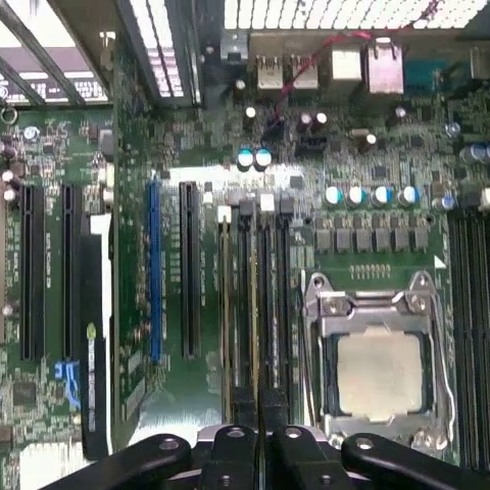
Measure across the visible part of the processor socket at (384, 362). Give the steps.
Actual size ≈ 6.8 cm
Endpoints: (315, 370), (443, 356)
Size in pixels = √((443 − 315)² + (370 − 356)²) = 129 px
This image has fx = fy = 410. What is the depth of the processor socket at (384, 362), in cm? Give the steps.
Depth = focal length × actual size ÷ size in pixels = 410 × 6.8 ÷ 129 = 21.6 cm
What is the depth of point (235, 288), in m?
0.212
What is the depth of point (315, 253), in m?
0.215
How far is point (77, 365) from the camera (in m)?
0.198
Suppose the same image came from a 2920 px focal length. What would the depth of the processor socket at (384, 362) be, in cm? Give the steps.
Depth = focal length × actual size ÷ size in pixels = 2920 × 6.8 ÷ 129 = 153.9 cm
